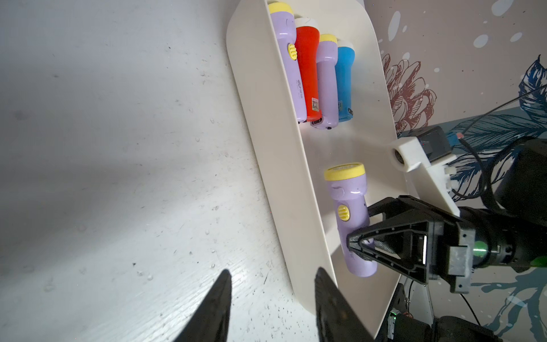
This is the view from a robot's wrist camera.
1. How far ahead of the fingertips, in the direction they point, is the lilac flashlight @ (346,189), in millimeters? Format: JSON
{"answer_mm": 112}
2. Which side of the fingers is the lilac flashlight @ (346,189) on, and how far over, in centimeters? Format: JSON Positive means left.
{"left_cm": -8.0}
